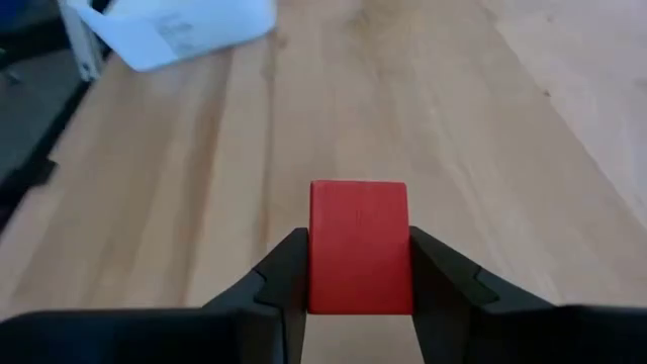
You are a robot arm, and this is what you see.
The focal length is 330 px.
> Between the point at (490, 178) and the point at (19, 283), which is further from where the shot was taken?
the point at (19, 283)
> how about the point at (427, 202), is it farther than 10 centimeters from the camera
yes
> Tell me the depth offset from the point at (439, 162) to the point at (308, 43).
11.7 centimeters
